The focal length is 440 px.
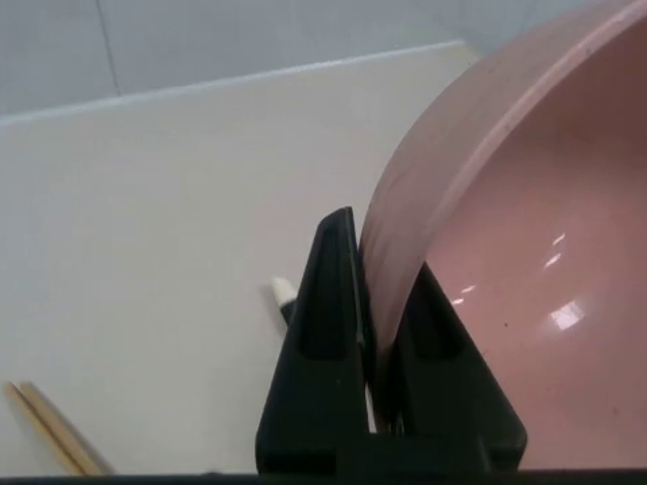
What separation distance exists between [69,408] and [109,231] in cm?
15.4

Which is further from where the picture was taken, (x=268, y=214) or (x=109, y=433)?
(x=268, y=214)

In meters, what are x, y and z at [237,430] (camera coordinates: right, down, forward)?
(-0.061, 0.133, 0.313)

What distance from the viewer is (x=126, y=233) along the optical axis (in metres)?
0.392

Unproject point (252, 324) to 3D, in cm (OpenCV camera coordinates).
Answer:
(-5.9, 6.7, 36.8)

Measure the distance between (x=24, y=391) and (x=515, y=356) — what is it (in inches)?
12.04

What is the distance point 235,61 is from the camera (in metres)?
0.579

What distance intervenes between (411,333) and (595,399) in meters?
0.105

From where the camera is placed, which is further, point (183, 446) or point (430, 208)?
point (183, 446)

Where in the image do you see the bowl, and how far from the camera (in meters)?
[561,282], 0.149 meters

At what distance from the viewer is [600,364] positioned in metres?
0.147

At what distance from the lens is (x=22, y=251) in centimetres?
35.7

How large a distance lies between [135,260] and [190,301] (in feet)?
0.199

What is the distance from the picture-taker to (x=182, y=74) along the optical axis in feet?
1.795

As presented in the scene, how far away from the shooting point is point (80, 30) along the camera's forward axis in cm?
44.8

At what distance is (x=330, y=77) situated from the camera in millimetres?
653

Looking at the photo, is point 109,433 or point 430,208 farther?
point 109,433

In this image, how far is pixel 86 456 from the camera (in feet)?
0.921
